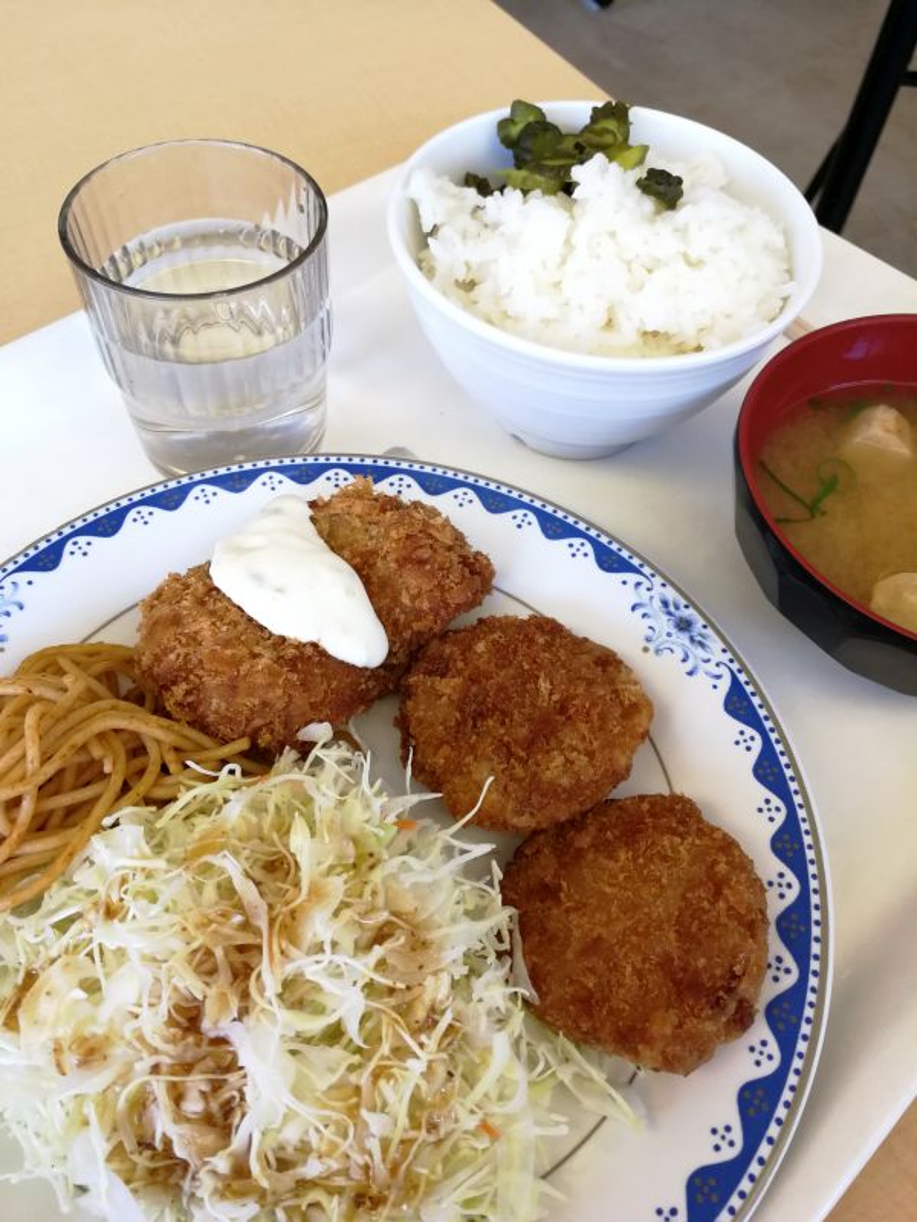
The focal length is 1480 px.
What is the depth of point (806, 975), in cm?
37.2
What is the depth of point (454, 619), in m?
0.440
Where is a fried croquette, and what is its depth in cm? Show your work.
Location: (295, 672)
Edge pixels: (158, 697), (469, 547)
Apparent size = sqrt((469 - 158)**2 + (697 - 547)**2) = 345 px
Actual size ~ 9.7 cm
Distance from the camera = focal length * actual size / apparent size = 1480 * 9.7 / 345 = 41.6 cm
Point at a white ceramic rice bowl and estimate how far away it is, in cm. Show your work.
Location: (584, 381)
Edge pixels: (428, 338), (819, 255)
Apparent size = sqrt((819 - 428)**2 + (338 - 255)**2) = 400 px
Actual size ~ 12.1 cm
Distance from the camera = focal length * actual size / apparent size = 1480 * 12.1 / 400 = 44.8 cm
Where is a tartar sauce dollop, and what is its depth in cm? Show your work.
Location: (298, 584)
Edge pixels: (237, 530), (384, 660)
Apparent size = sqrt((384 - 237)**2 + (660 - 530)**2) = 196 px
Actual size ~ 5.5 cm
Distance from the camera = focal length * actual size / apparent size = 1480 * 5.5 / 196 = 41.5 cm
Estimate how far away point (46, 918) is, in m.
0.383
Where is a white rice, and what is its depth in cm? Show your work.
Location: (607, 260)
Edge pixels: (430, 245), (790, 281)
Apparent size = sqrt((790 - 430)**2 + (281 - 245)**2) = 362 px
Actual size ~ 11.2 cm
Distance from the camera = focal length * actual size / apparent size = 1480 * 11.2 / 362 = 45.8 cm
